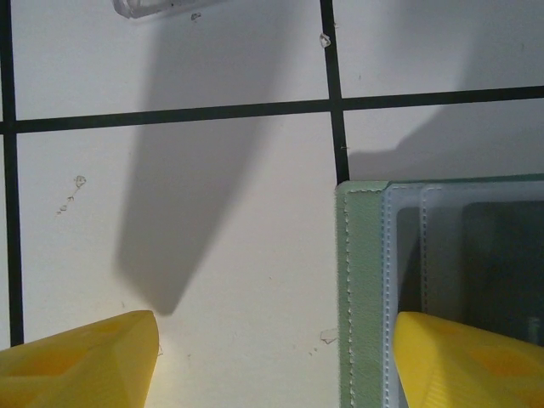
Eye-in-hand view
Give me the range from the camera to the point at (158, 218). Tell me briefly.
Depth: 10.1 cm.
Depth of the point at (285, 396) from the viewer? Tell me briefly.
About 9.9 cm.
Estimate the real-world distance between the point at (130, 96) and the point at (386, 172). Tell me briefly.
8.2 cm
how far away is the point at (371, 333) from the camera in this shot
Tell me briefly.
I'd say 9.6 cm.
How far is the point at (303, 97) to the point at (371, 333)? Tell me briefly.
Approximately 7.3 cm.
